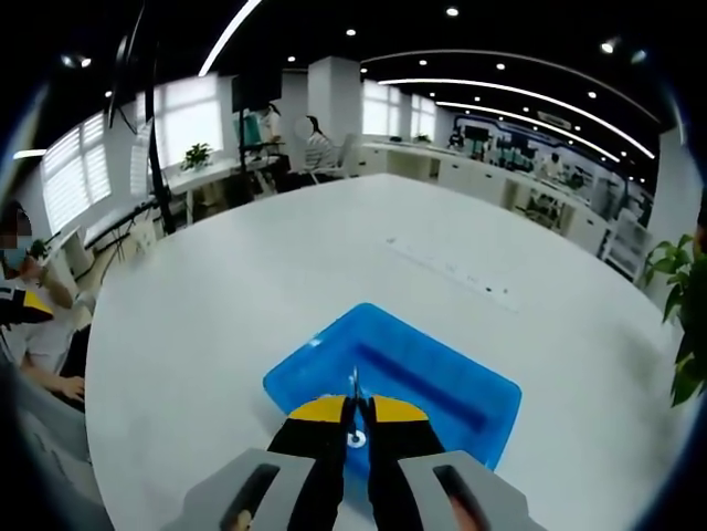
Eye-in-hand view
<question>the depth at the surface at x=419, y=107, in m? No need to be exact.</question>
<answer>Close to 4.43 meters.</answer>
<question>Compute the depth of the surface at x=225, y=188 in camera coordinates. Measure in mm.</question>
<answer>Maybe 2187 millimeters.</answer>
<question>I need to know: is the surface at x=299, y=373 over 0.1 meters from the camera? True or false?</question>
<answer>True.</answer>
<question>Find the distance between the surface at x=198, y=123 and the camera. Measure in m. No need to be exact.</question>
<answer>Maybe 2.44 meters.</answer>
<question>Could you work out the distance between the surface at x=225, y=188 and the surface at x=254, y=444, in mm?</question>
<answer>approx 2743 millimeters</answer>
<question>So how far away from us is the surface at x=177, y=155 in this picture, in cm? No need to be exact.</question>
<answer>It's 248 centimeters away.</answer>
